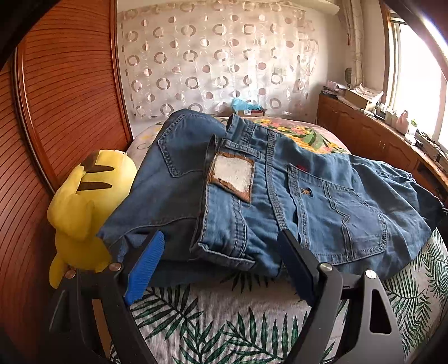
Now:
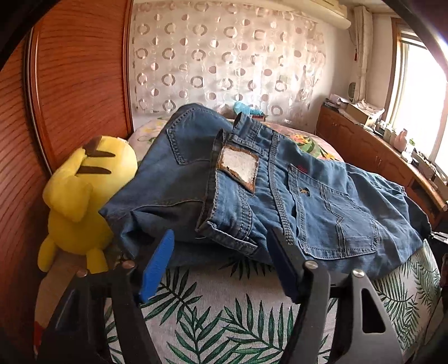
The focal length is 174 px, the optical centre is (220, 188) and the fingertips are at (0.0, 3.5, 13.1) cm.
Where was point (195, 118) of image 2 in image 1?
[186, 125]
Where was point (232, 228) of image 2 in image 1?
[226, 247]
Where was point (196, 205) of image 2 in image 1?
[190, 222]
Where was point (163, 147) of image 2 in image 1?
[155, 161]
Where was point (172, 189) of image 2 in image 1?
[166, 206]
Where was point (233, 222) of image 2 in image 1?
[226, 240]
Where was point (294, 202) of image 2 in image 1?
[295, 206]
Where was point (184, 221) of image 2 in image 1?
[178, 240]
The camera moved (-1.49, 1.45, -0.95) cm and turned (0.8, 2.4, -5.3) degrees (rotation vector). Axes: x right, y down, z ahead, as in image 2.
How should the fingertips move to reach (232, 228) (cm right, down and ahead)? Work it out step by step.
Match in image 1: (226, 247)
Lens distortion: too large to triangulate
Depth by eye ≈ 13.7 cm
Right of the camera = (x − centre x) × depth / focal length = (232 − 220) × 13.7 / 174 = 0.9 cm
Down from the camera = (y − centre y) × depth / focal length = (228 − 188) × 13.7 / 174 = 3.1 cm
Offset = (right, down, depth) − fingertips = (0.9, 3.1, 13.7) − (0.0, 3.5, 13.1) = (0.9, -0.4, 0.6) cm
Between the fingers? maybe
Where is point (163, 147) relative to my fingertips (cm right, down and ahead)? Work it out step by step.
Match in image 1: (155, 161)
Lens distortion: small
With the camera's turn undone = (155, 161) rotated by (-0.8, -2.4, 5.3) degrees = (149, 157)
Shift in x = 149 − 163 = -14 px
Pixels from centre = 149 − 220 = -71 px
Depth = (focal length × move right − pixels from centre × move ahead) / shift = (174 × (-1.49) − (-71) × (-0.95)) / (-14) = (-259.26 − 67.45) / (-14) = -326.71 / (-14) = 23.3 cm
Right of the camera ≈ -8.1 cm
Down from the camera ≈ -5.8 cm
Offset = (right, down, depth) − fingertips = (-8.1, -5.8, 23.3) − (0.0, 3.5, 13.1) = (-8.1, -9.3, 10.2) cm
Between the fingers? no
